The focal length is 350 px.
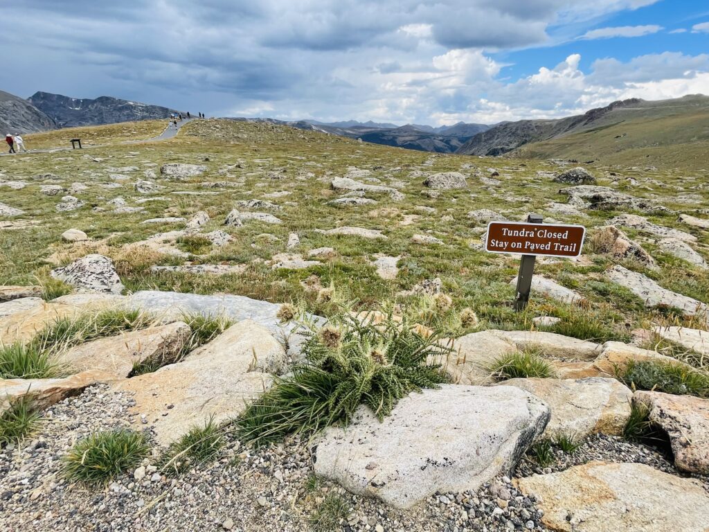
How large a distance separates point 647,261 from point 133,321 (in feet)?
53.7

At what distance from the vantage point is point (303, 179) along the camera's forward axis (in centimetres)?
3359

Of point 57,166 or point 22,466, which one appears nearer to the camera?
point 22,466

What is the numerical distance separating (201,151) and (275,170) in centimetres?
2318

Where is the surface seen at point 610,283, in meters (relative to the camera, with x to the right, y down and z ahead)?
(8.06, 0.56, 11.05)

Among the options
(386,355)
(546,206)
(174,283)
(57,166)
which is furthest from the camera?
(57,166)

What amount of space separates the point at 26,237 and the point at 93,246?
4.16 metres

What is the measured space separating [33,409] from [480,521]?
15.7 ft

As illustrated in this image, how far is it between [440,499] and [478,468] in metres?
0.46

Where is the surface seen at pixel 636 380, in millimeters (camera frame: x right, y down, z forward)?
(3817, 1550, 4746)

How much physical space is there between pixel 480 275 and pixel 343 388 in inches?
359

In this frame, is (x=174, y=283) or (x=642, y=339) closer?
(x=642, y=339)

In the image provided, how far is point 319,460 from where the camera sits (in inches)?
132

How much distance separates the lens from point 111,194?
2467 centimetres

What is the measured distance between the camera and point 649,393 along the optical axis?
4102 mm

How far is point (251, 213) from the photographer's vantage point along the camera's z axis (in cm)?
1969

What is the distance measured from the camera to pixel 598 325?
7133 millimetres

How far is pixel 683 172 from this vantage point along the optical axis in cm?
4772

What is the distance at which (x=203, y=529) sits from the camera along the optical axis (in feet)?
9.43

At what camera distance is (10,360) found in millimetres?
4594

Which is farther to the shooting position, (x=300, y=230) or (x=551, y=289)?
(x=300, y=230)

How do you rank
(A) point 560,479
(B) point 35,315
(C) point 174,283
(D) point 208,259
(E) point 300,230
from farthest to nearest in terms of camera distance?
1. (E) point 300,230
2. (D) point 208,259
3. (C) point 174,283
4. (B) point 35,315
5. (A) point 560,479

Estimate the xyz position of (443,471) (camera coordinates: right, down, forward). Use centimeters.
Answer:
(79, 182, 312)
